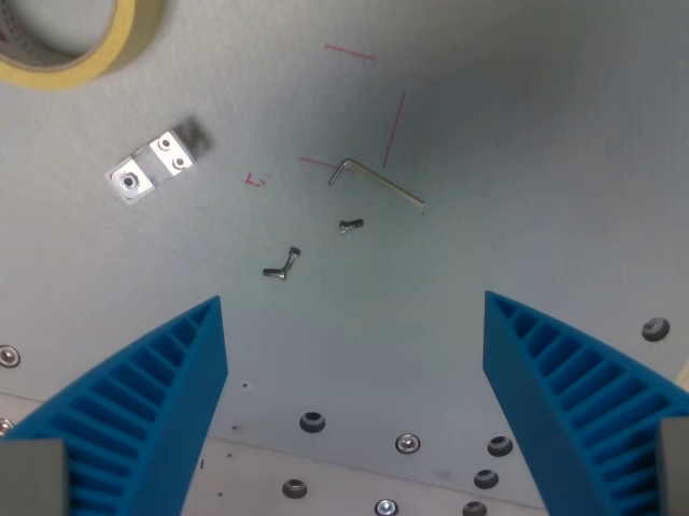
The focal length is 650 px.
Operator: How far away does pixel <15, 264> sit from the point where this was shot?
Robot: about 0.334m
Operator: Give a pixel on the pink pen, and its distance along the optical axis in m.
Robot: pink pen not visible
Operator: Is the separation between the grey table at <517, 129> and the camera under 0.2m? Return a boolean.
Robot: false
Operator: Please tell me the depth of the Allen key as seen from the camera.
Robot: about 0.316m
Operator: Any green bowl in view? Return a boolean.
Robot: false
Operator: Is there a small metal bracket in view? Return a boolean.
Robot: true
